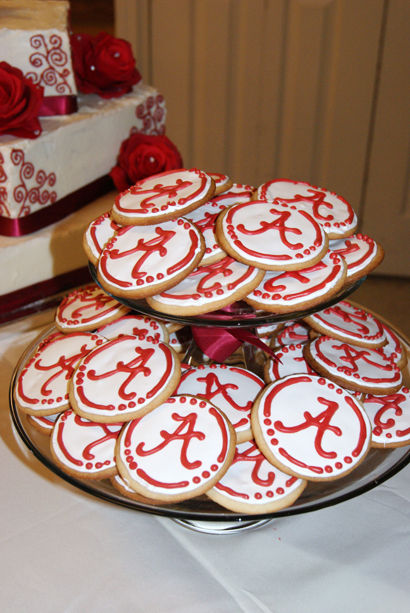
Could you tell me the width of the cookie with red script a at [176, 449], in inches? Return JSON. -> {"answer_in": 2.9}
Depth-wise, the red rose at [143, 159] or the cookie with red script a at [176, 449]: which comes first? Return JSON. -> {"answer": "cookie with red script a"}
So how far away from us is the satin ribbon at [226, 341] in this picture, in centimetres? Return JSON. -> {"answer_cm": 56.9}
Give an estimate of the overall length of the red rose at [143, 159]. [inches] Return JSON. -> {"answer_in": 2.9}
